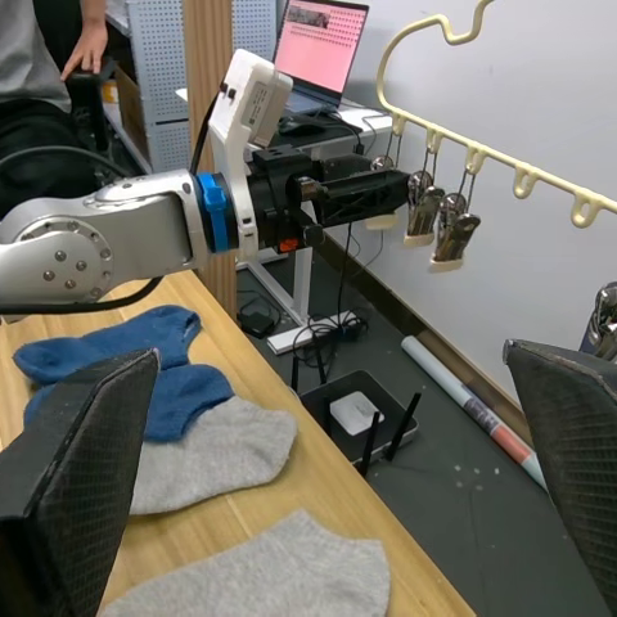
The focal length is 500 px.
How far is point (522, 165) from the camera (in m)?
0.242
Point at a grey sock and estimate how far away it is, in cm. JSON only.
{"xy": [234, 449], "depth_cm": 41.1}
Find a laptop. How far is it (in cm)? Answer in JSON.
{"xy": [320, 32], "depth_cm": 136.6}
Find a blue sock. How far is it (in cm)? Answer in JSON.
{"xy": [169, 328], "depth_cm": 53.9}
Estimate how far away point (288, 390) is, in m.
0.473
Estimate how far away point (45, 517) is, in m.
0.060
